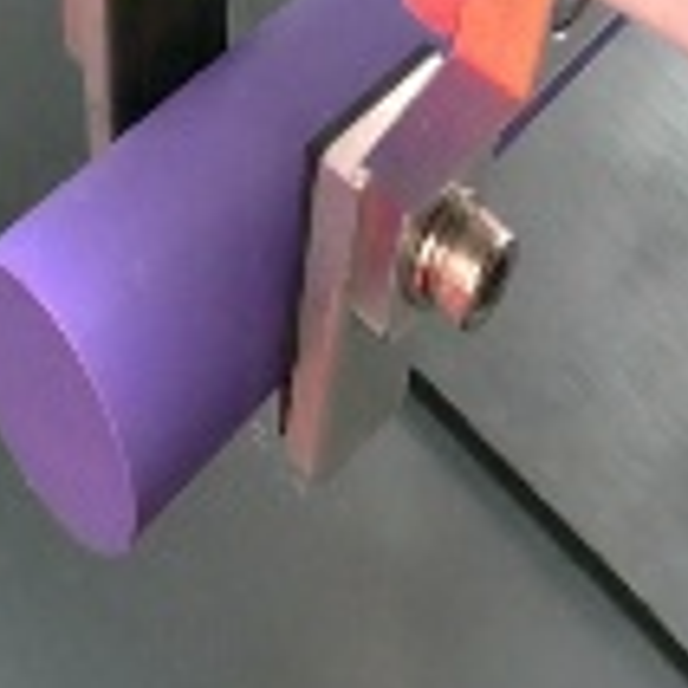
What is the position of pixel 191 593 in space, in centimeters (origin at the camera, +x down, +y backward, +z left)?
(6.1, -32.5, 5.0)

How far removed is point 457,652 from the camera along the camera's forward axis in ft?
1.09

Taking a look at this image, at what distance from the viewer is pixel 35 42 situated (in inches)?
15.12

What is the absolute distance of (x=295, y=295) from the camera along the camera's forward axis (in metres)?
0.14

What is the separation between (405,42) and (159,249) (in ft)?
0.17

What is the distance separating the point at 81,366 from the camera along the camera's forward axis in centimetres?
12.2

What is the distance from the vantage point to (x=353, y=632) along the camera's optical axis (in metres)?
0.33

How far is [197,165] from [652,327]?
0.24m

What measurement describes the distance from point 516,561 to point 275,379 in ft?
0.74

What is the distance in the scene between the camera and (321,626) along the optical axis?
32.8 centimetres

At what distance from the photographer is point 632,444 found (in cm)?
35.0

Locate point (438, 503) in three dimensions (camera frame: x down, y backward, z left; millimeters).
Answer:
(42, -362, -32)

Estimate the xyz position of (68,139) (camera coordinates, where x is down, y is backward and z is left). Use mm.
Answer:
(-60, -395, 108)

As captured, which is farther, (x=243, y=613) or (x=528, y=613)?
(x=528, y=613)

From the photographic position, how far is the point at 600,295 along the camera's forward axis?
0.36 m

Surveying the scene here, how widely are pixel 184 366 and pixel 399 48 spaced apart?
0.181ft

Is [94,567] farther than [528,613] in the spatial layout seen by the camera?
No

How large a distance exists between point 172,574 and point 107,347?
0.697 ft

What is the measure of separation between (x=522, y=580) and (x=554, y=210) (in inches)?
3.72

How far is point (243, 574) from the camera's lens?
13.07 inches
